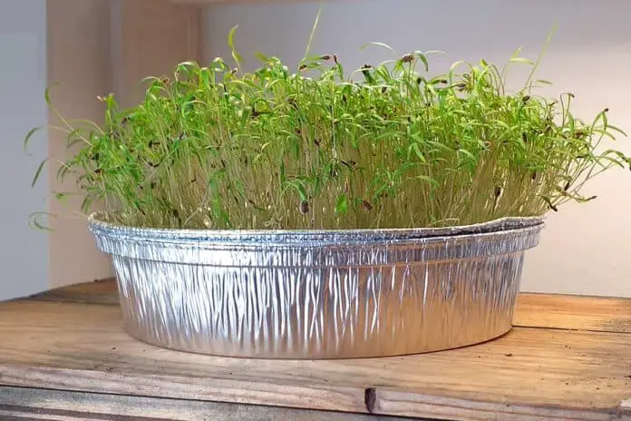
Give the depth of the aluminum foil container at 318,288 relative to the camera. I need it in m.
Estimated at 0.610 meters.

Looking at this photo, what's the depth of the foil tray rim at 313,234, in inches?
It's roughly 23.4 inches from the lens.

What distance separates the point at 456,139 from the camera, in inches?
Around 25.7 inches.

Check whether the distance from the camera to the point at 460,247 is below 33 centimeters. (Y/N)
N

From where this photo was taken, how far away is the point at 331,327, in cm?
It's roughly 61.7 centimeters from the lens.

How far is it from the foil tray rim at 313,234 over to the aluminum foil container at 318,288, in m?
Somewhere around 0.031 meters.

